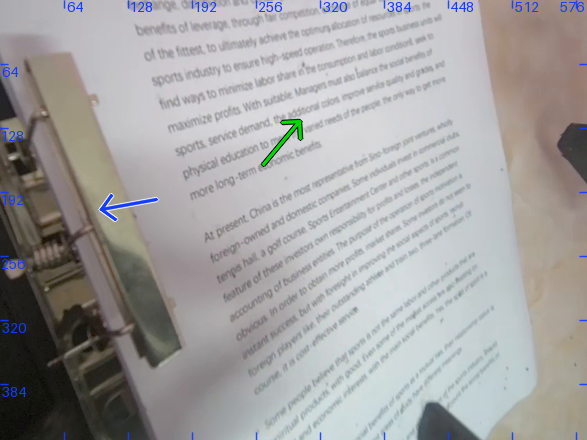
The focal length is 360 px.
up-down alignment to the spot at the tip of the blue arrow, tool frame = up: 4.9 centimeters
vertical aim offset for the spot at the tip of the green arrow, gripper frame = up: 5.9 centimeters
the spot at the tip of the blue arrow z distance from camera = 9.1 centimeters
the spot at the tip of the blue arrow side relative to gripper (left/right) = left
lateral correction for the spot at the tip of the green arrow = right
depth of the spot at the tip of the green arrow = 13.1 centimeters
